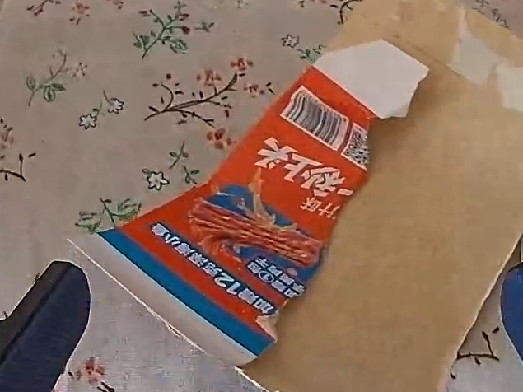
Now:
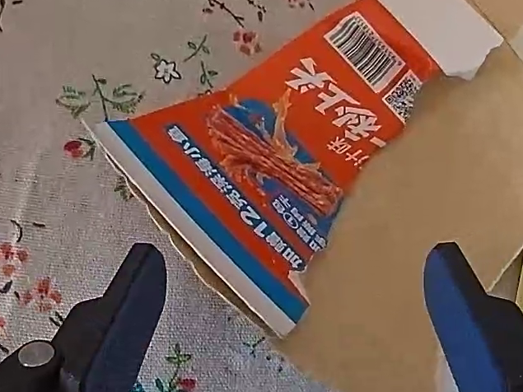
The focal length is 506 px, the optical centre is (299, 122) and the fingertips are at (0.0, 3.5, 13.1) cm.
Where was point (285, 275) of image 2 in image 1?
[254, 320]
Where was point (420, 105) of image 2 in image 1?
[377, 149]
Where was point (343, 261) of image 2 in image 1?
[326, 301]
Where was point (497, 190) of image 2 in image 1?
[472, 203]
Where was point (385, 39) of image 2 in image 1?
[327, 102]
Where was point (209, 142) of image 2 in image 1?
[189, 229]
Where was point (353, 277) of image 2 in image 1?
[338, 313]
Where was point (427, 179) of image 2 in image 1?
[400, 211]
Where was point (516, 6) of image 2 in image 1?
[447, 29]
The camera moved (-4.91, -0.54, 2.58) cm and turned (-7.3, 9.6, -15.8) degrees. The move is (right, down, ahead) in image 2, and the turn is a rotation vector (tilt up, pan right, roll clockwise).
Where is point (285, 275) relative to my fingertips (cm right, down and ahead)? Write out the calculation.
In image 1: (254, 320)
Lens distortion: large, but it mostly cancels out here
Without the rotation = (254, 320) rotated by (7.3, -9.6, 15.8) degrees = (127, 224)
Disparity in x = 127 − 285 = -158 px
Pixels from centre = 127 − 299 = -172 px
Depth = (focal length × move right − pixels from centre × move ahead) ÷ disparity = (506 × (-4.91) − (-172) × 2.58) ÷ (-158) = (-2484.46 − (-443.76)) ÷ (-158) = -2040.7 ÷ (-158) = 12.9 cm
Right of the camera = (x − centre x) × depth ÷ focal length = (285 − 299) × 12.9 ÷ 506 = -0.4 cm
Down from the camera = (y − centre y) × depth ÷ focal length = (275 − 122) × 12.9 ÷ 506 = 3.9 cm
Offset = (right, down, depth) − fingertips = (-0.4, 3.9, 12.9) − (0.0, 3.5, 13.1) = (-0.4, 0.4, -0.2) cm
Between the fingers? yes
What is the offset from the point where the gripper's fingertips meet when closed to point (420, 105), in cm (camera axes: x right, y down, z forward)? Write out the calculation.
In image 1: (377, 149)
Lens distortion: small
Without the rotation = (377, 149) rotated by (7.3, -9.6, 15.8) degrees = (291, 94)
Disparity in x = 291 − 420 = -129 px
Pixels from centre = 291 − 299 = -8 px
Depth = (focal length × move right − pixels from centre × move ahead) ÷ disparity = (506 × (-4.91) − (-8) × 2.58) ÷ (-129) = (-2484.46 − (-20.64)) ÷ (-129) = -2463.82 ÷ (-129) = 19.1 cm
Right of the camera = (x − centre x) × depth ÷ focal length = (420 − 299) × 19.1 ÷ 506 = 4.6 cm
Down from the camera = (y − centre y) × depth ÷ focal length = (105 − 122) × 19.1 ÷ 506 = -0.6 cm
Offset = (right, down, depth) − fingertips = (4.6, -0.6, 19.1) − (0.0, 3.5, 13.1) = (4.6, -4.1, 6.0) cm
Between the fingers? no
